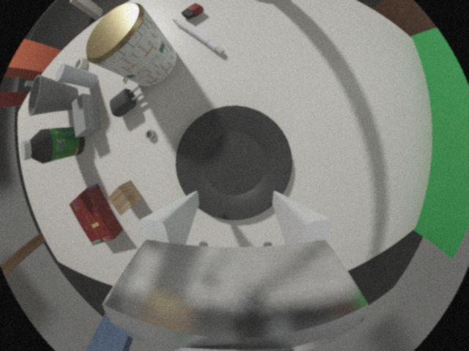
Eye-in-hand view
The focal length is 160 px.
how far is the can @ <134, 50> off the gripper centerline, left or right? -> 9.2 centimeters left
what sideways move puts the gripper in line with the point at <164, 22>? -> 11.5 centimeters left
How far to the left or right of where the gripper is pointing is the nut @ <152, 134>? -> 11.4 centimeters left
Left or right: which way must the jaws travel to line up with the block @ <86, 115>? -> Left
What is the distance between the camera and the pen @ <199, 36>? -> 15.3 centimeters
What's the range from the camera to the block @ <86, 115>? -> 15.0 centimeters
